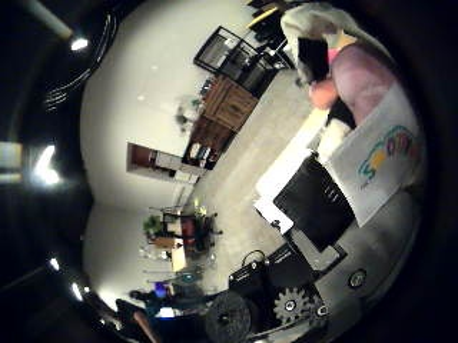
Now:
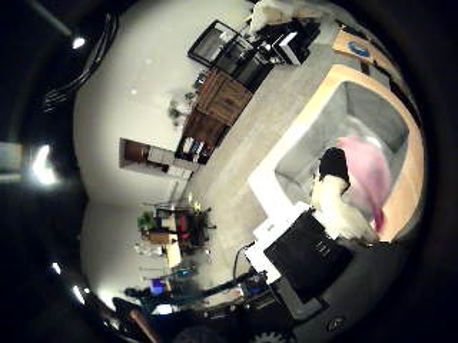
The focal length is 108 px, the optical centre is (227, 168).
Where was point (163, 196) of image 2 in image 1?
[170, 201]
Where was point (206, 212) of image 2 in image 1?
[212, 217]
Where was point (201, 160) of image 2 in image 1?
[207, 166]
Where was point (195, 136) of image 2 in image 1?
[202, 142]
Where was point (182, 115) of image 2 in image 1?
[189, 121]
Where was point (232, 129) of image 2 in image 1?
[238, 135]
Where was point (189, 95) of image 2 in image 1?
[196, 101]
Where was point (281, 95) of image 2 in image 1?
[286, 100]
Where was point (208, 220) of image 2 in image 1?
[214, 225]
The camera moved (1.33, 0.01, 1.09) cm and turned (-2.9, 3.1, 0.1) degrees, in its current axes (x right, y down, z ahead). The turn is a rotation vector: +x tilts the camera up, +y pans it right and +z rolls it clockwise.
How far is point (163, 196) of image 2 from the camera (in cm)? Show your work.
Same point in image 1: (170, 201)
Lens distortion: too large to triangulate
Depth by eye ≈ 330.7 cm
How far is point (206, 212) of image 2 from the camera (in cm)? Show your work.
Same point in image 1: (212, 217)
Lens distortion: small
Corrected for the turn = (212, 217) rotated by (2.9, -3.1, -0.1) degrees = (206, 211)
Parallax in y = 211 - 212 = -1 px, too small to triangulate
Depth by eye ≈ 214.3 cm
